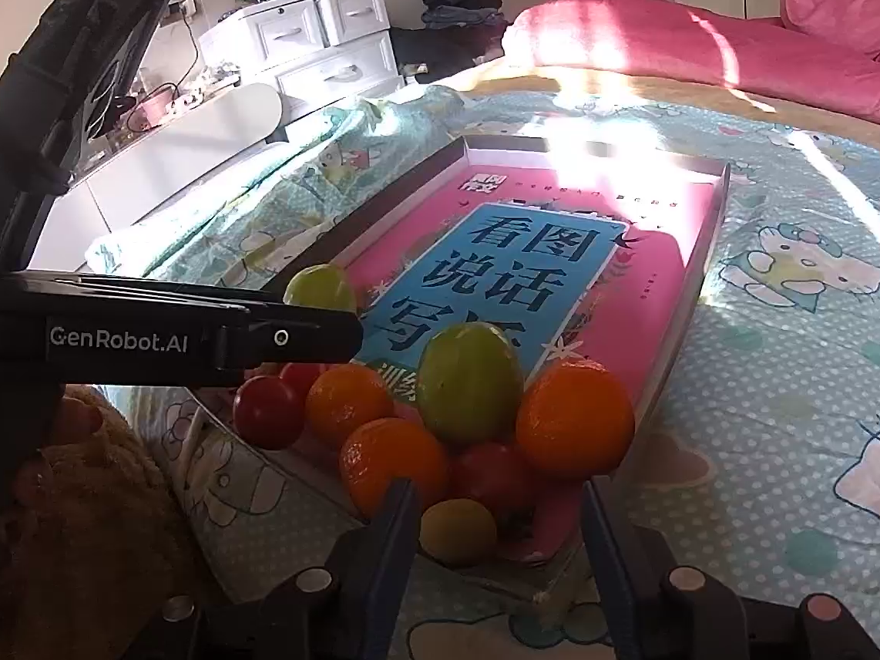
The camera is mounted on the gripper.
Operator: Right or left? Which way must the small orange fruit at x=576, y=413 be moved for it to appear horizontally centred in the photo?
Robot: Left.
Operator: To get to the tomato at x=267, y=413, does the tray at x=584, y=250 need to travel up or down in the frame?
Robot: Down.
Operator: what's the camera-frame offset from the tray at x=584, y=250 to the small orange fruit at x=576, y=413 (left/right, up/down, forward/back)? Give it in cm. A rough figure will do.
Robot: 2 cm left, 8 cm down and 12 cm back.
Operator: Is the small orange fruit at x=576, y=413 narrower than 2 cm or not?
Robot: No.
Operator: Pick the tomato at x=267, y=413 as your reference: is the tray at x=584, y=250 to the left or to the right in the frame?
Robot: Right.
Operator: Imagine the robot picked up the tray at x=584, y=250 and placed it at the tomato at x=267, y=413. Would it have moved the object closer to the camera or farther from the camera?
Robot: Closer.
